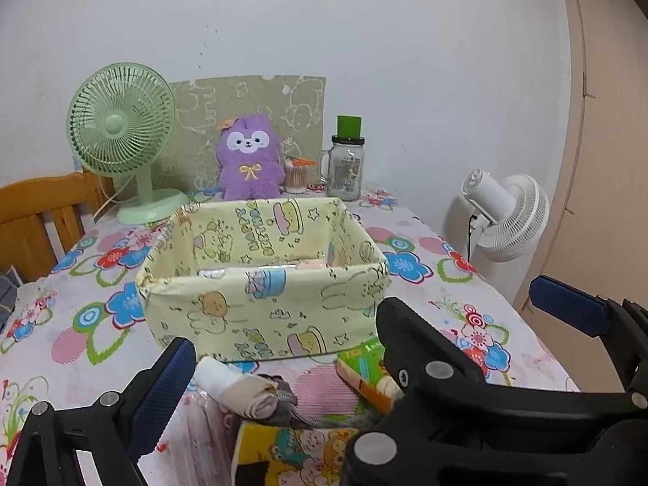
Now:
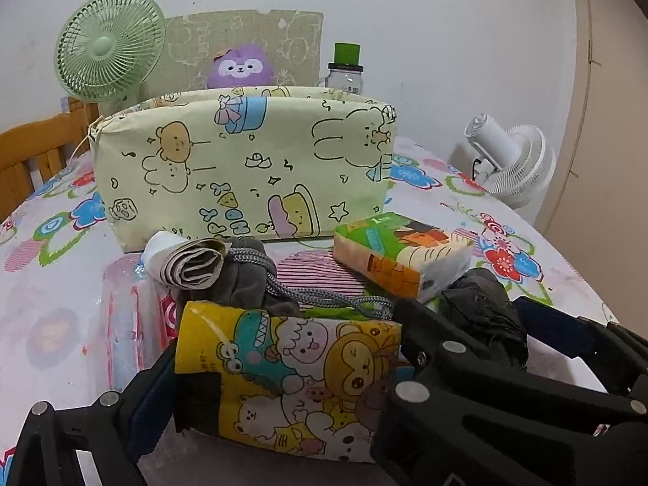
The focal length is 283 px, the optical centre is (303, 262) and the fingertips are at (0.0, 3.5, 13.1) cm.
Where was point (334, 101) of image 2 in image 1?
[338, 269]
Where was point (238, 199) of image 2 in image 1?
[264, 338]
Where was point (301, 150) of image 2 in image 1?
[312, 305]
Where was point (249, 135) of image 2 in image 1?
[273, 299]
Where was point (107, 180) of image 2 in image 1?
[157, 323]
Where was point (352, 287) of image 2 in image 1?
[348, 396]
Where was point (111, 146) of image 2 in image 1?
[160, 303]
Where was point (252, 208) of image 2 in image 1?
[275, 342]
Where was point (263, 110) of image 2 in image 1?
[283, 282]
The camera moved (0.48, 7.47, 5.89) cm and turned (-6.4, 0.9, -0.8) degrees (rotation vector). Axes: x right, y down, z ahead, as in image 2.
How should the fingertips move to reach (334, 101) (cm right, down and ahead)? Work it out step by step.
In image 1: (338, 269)
Lens distortion: too large to triangulate
Depth by eye: about 14.2 cm
Right of the camera: about 1.8 cm
Down from the camera: about -9.2 cm
From the fingertips = (right, down, depth) - fingertips = (1.8, -9.2, 14.2) - (0.0, 3.5, 13.1) = (1.8, -12.7, 1.1) cm
Would the fingertips close on that exact spot? no
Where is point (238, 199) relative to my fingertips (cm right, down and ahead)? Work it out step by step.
In image 1: (264, 338)
Lens distortion: small
Corrected for the turn = (264, 338) rotated by (6.4, -0.9, 0.8) degrees = (260, 305)
Parallax in y = 305 - 199 = 106 px
Pixels from centre = 305 - 262 = 43 px
Depth = (focal length * move down - pixels from centre * move ahead) / parallax = (283 * 7.47 - 43 * 5.89) / 106 = (2114.01 - 253.27) / 106 = 1860.74 / 106 = 17.6 cm
Right of the camera: about -4.2 cm
Down from the camera: about -4.0 cm
From the fingertips = (right, down, depth) - fingertips = (-4.2, -4.0, 17.6) - (0.0, 3.5, 13.1) = (-4.2, -7.5, 4.5) cm
Would the fingertips close on that exact spot? no
